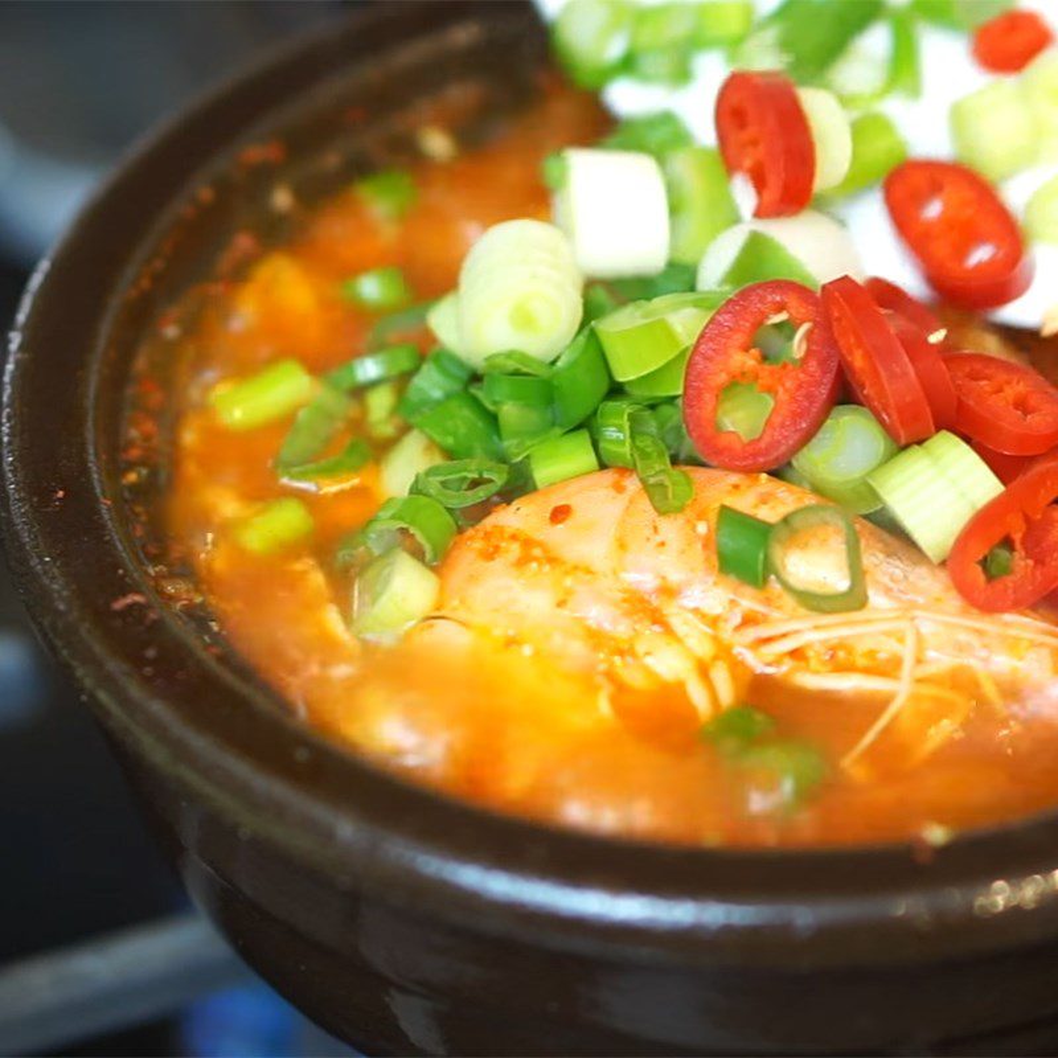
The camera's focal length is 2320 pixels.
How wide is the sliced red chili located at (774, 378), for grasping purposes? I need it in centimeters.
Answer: 1.6 cm
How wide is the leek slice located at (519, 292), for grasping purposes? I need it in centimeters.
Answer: 1.4 cm
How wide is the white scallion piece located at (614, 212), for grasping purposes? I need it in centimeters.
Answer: 1.3 cm
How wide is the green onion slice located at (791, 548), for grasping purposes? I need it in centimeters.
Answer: 1.2 cm
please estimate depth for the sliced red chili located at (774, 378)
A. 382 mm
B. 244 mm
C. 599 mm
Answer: B
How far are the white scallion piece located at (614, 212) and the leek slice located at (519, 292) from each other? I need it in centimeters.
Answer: 2.0 cm
